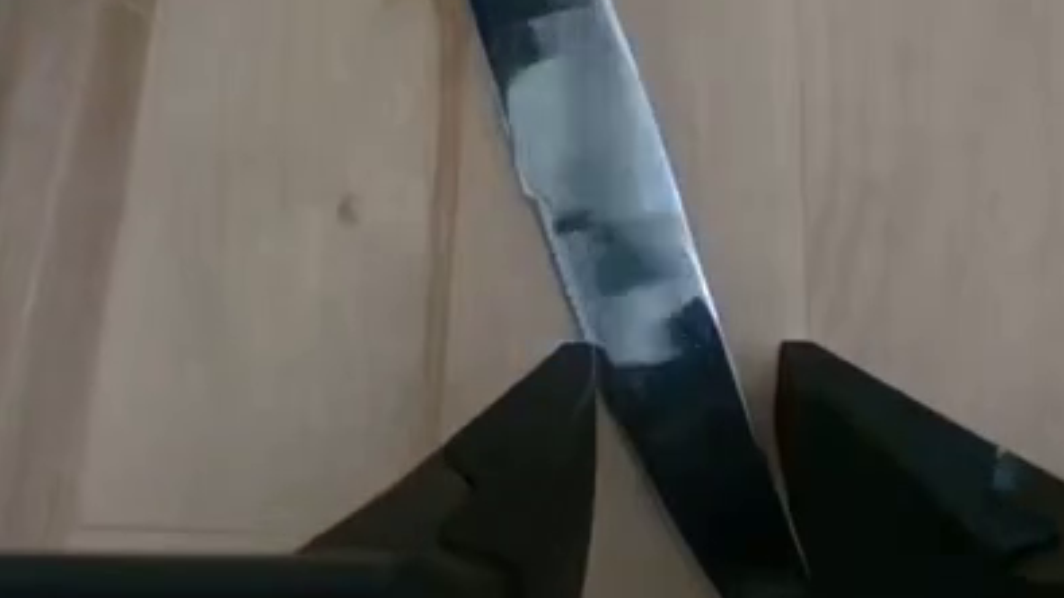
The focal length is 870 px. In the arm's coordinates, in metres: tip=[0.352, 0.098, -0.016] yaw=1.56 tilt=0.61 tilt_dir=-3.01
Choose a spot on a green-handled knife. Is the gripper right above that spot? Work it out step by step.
Green-handled knife: at (575, 101)
Going straight down, the gripper lands at: (684, 371)
Offset right in the picture ≈ -0.012 m
Offset up in the picture ≈ 0.032 m
Picture right, in the arm's axes = (cos(yaw), sin(yaw)) = (cos(1.56), sin(1.56)) = (0.011, 1.000)
Picture up, in the arm's axes = (-sin(yaw), cos(yaw)) = (-1.000, 0.011)
Move = offset right · picture right + offset up · picture up = -0.012 · (0.011, 1.000) + 0.032 · (-1.000, 0.011) = (-0.032, -0.012) m
Target = tip + move = (0.352, 0.098) + (-0.032, -0.012) = (0.320, 0.086) m
Length of the move = √((-0.032)² + (-0.012)²) = 0.034 m
Lined up (within 0.02 m)? 0.034 ≥ 0.02, so no
